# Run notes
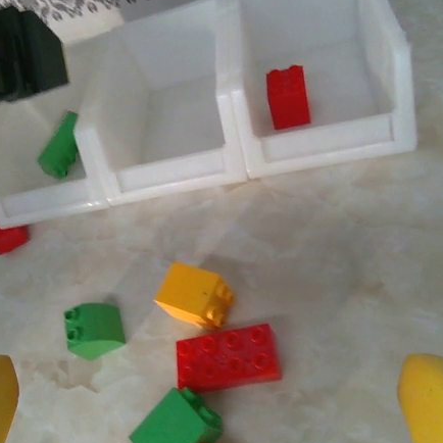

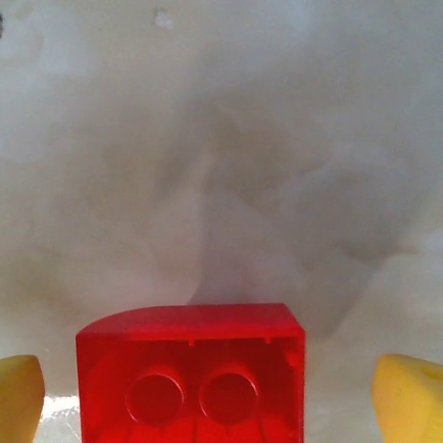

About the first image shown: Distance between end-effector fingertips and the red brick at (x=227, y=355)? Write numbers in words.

Sixteen centimetres.

